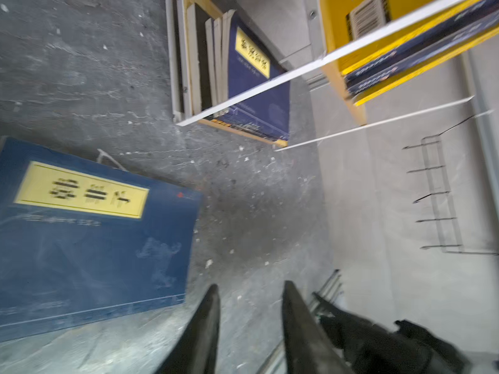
Would it be wrong to say the gripper is to the right of the navy book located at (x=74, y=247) in the wrist camera image? Answer in JSON.
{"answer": "no"}
To drag the navy book away from the centre of the photo, which way should it be pulled, right or left? Answer in JSON.
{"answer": "left"}
